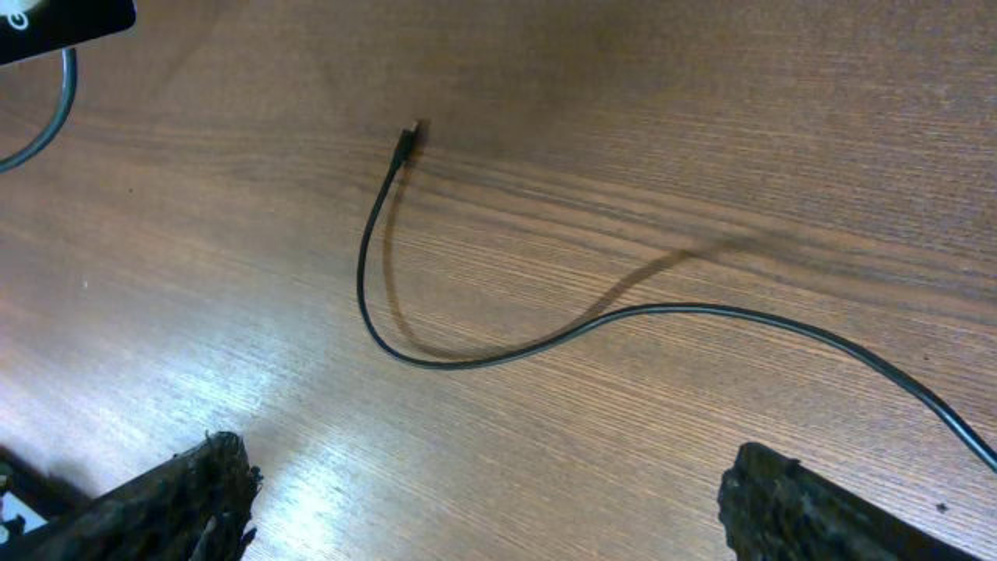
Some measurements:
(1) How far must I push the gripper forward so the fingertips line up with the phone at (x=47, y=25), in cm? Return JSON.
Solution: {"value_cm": 12.8}
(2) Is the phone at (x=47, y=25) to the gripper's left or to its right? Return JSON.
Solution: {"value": "left"}
